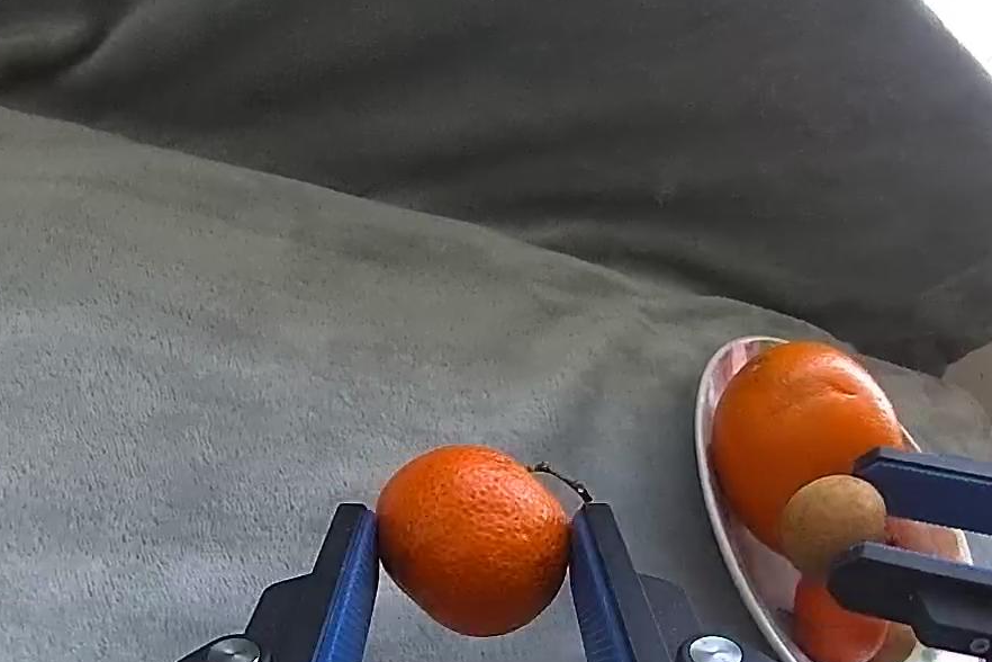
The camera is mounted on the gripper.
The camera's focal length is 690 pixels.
Relative to the plate at (766, 610), is steering to the left a move away from or toward it? Answer: away from
Turning the camera which way, left or right, would fail to move the plate at (766, 610) toward the centre of the frame? Answer: left
